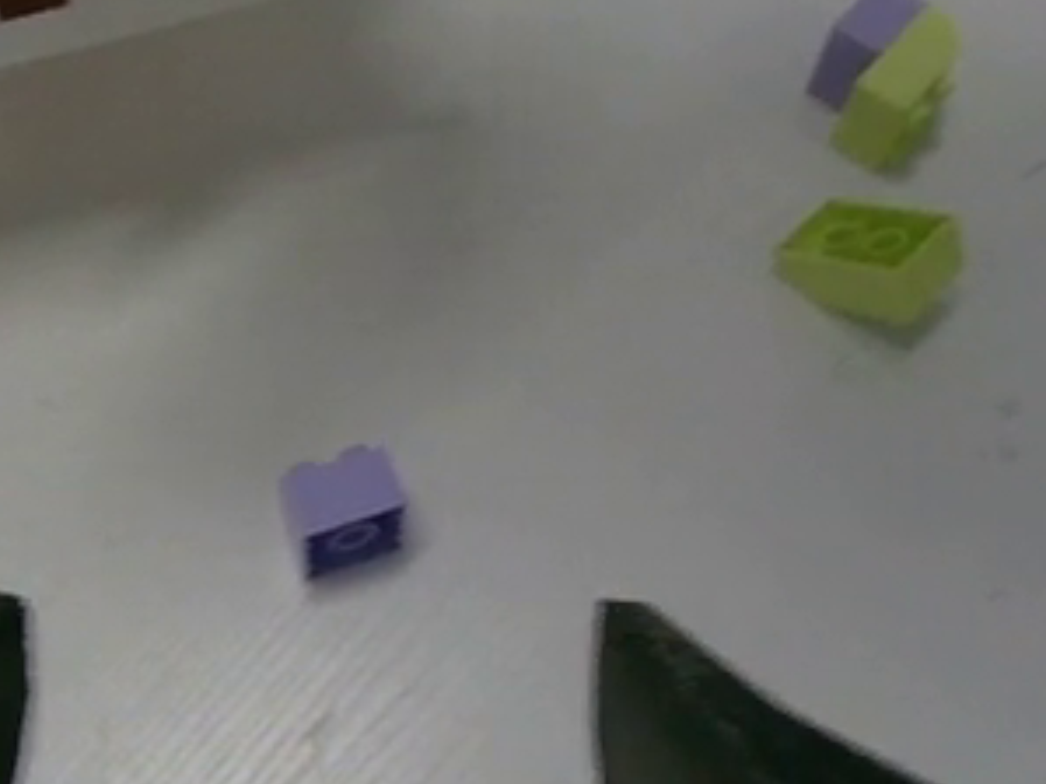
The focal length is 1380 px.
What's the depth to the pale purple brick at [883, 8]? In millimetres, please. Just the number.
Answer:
463
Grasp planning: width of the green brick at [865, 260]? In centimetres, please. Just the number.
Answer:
5.5
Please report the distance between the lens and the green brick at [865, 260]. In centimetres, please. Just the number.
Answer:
43.0
